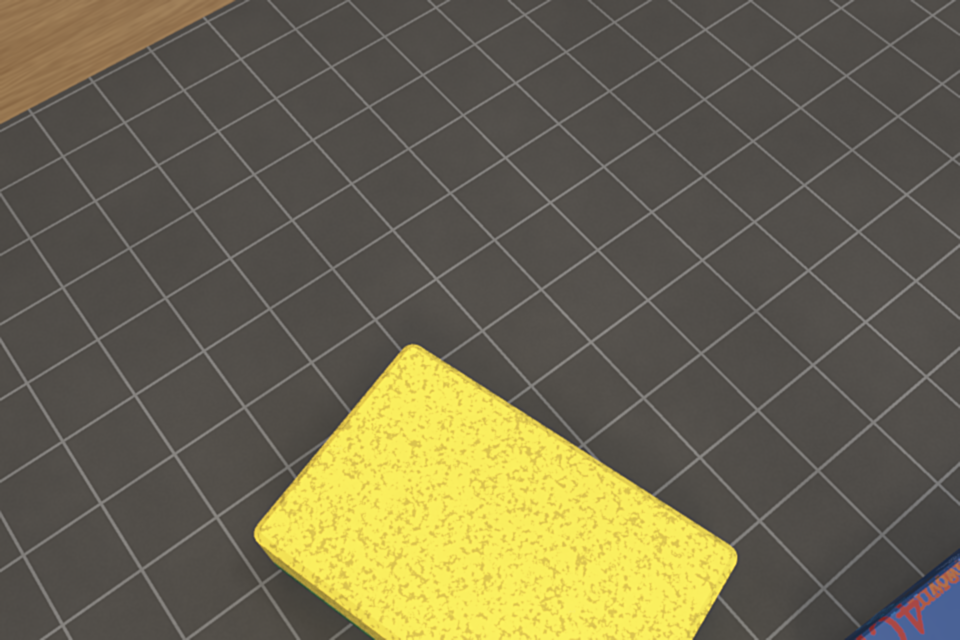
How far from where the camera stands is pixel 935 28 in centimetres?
35.9

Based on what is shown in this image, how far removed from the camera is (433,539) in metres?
0.240

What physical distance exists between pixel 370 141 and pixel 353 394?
0.096 metres

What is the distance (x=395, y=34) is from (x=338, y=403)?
150 mm

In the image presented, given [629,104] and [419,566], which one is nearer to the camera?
[419,566]

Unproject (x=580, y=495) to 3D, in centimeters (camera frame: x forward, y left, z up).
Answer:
(24.5, -2.6, -4.5)

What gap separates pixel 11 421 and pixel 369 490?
0.393ft

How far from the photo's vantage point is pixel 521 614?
23.1 cm

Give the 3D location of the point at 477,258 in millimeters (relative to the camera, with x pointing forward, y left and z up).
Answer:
(312, 1, 20)

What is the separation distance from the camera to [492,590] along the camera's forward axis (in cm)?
23.4

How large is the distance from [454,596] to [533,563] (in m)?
0.021

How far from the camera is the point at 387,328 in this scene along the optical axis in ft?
0.986

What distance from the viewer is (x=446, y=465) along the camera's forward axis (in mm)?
249

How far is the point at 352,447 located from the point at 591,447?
0.073 meters

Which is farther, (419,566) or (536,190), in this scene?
(536,190)

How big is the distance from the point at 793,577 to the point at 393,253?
155 mm

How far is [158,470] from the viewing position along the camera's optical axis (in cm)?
27.9

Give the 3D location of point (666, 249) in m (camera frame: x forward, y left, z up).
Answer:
(0.314, -0.061, 0.023)

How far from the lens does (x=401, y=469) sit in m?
0.248

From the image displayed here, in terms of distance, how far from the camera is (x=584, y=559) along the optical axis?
9.33 inches
